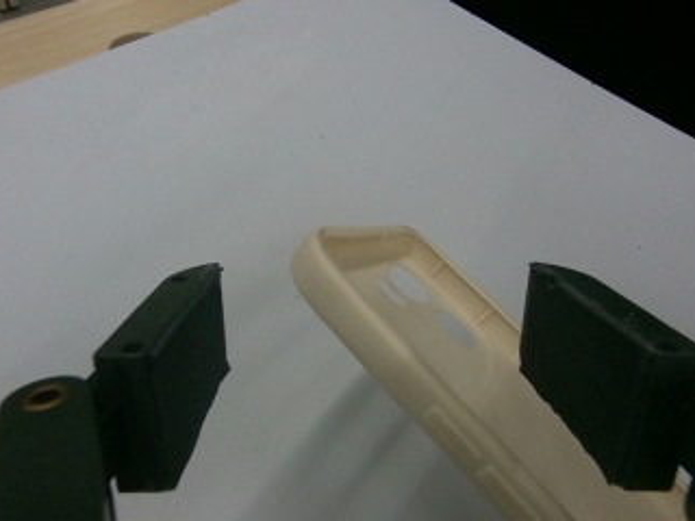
Input: Depth to pixel (22, 61), please. A rough figure will do.
Output: 13 in from the camera.
Input: Compute the depth of pixel (61, 163) in camera coordinates. A rough figure will do.
Output: Roughly 10 in.
Input: Estimate the camera's range to pixel (177, 83). A rough figure will do.
Output: Looks like 12 in.
Input: Depth estimate for pixel (324, 83), please. A rough figure will do.
Output: Roughly 13 in.
Input: Could you estimate how far pixel (1, 105) is from the camera? A rough figure will do.
Output: I'd say 10 in.
Input: For this image, determine the depth of pixel (144, 66). A rough figure will do.
Output: Pixel (144, 66) sits about 12 in away.
